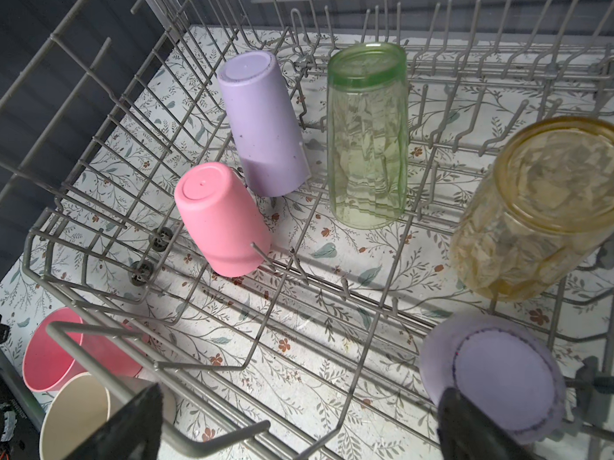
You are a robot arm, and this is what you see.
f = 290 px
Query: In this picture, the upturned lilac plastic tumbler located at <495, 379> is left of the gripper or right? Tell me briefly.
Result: Should be right.
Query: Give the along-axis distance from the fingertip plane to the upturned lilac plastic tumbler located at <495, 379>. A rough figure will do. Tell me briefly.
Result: 38 millimetres from the fingertips.
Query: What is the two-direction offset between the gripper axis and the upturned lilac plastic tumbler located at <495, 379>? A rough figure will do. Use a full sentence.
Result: It's 94 millimetres to the right and 35 millimetres down in the gripper's frame.
